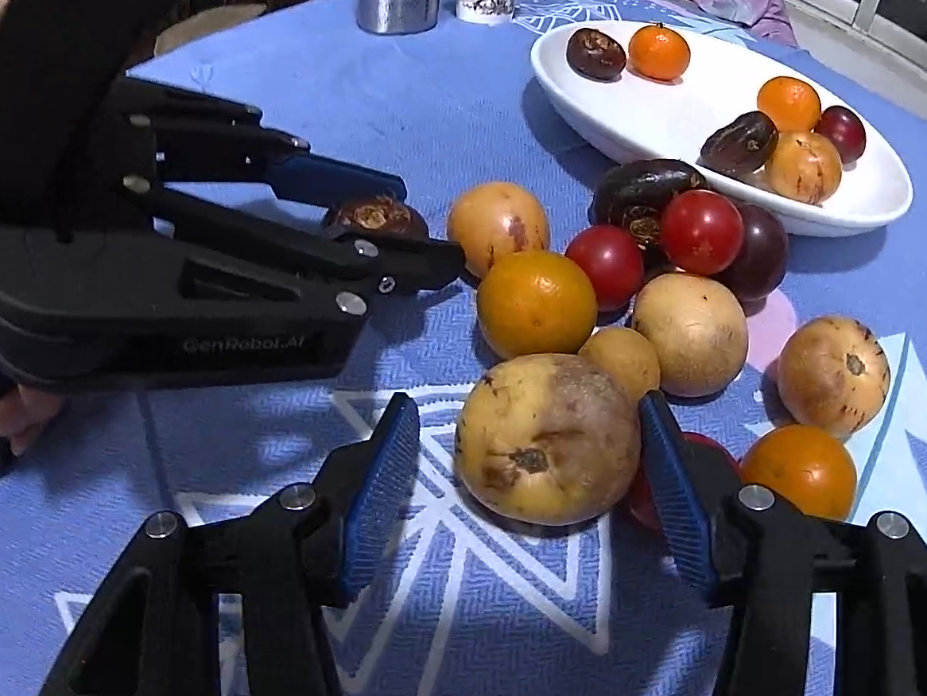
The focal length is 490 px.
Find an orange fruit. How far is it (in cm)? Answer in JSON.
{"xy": [537, 301], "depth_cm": 14.0}
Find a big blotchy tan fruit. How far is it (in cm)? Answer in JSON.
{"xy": [546, 427], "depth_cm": 10.6}
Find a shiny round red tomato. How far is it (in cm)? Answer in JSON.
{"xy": [638, 510], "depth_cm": 11.5}
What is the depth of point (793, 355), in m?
0.150
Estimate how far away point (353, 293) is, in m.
0.102
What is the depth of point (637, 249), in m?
0.172
